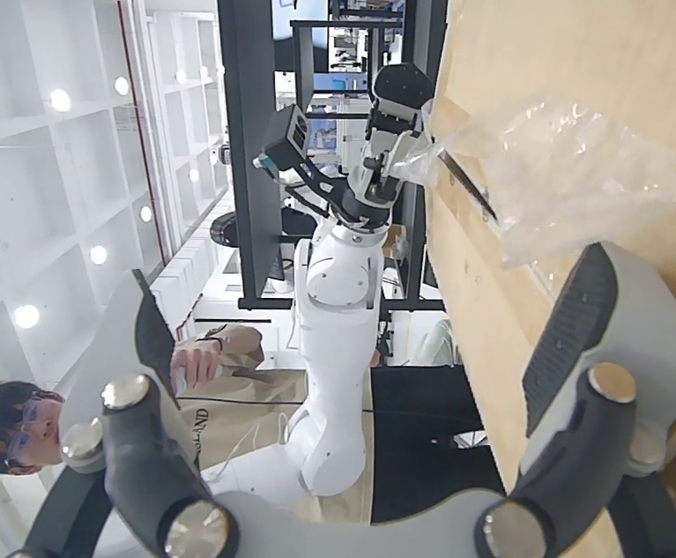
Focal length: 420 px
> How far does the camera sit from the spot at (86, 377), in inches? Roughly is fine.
4 inches
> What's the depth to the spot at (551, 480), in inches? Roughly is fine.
3 inches
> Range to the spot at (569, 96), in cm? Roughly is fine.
12 centimeters
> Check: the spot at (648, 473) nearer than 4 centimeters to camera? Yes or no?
No
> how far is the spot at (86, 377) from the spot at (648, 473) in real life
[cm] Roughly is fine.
11 centimeters
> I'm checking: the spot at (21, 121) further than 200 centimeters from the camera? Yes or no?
Yes
